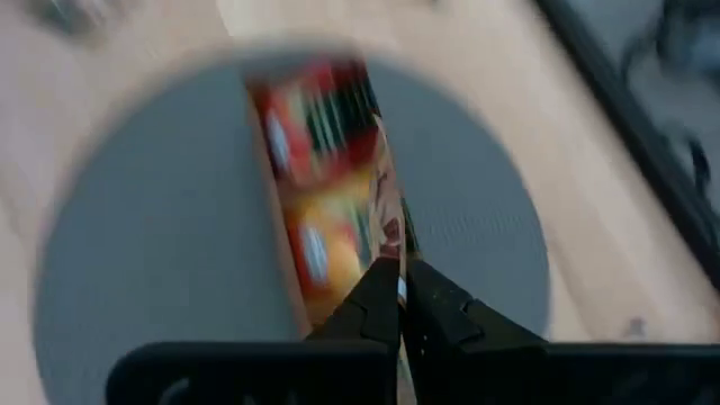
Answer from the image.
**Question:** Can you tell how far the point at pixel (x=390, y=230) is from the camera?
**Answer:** 0.107 m

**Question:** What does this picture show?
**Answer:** A black gripper is over an open box of red and orange packets, which sits on a round grey surface on a light wooden table.

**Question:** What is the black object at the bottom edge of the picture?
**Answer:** A gripper

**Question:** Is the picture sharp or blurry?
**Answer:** Blurry, as if from motion

